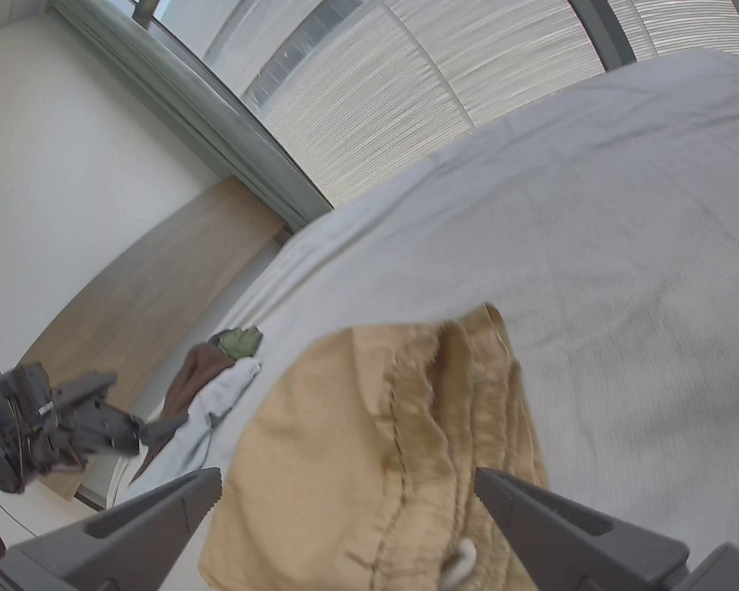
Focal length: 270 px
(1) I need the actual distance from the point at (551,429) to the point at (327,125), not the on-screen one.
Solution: 132.4 cm.
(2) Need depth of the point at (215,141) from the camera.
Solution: 113.1 cm.
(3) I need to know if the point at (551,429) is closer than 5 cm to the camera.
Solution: No.
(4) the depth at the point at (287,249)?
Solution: 120.8 cm.
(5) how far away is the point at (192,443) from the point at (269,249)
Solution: 111.8 cm.
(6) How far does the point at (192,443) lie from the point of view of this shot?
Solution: 34.0 cm.
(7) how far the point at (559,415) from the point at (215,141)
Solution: 154.1 cm.
